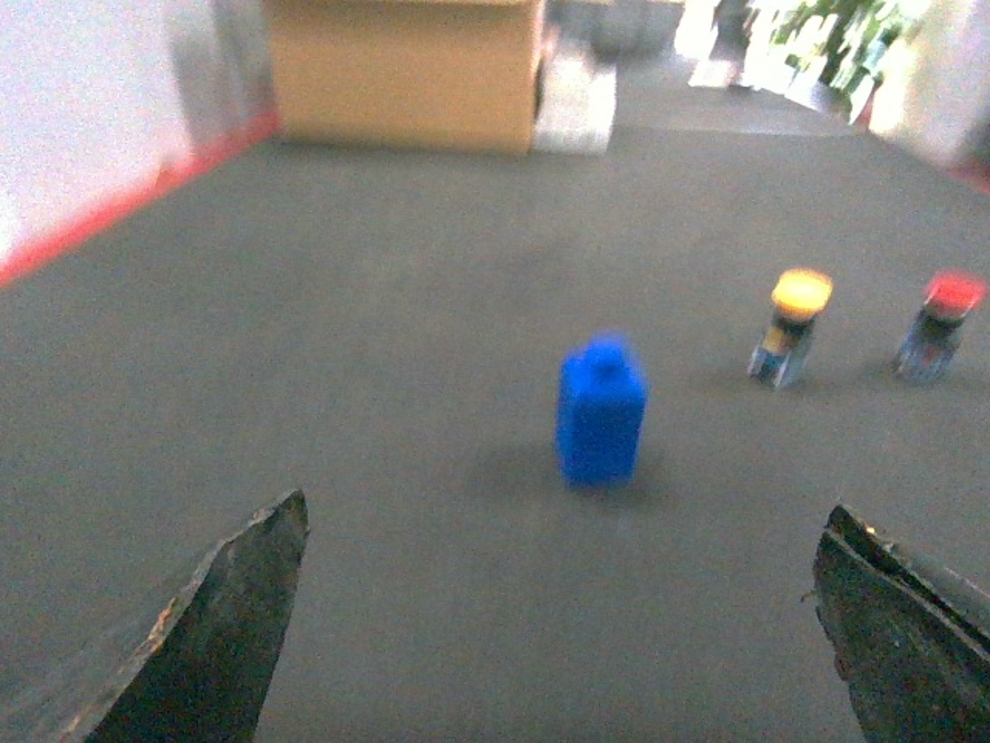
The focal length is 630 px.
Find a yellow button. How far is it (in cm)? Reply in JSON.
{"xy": [802, 290], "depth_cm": 48.3}
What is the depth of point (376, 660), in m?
0.313
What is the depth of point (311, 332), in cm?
57.8
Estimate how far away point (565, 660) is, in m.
0.316
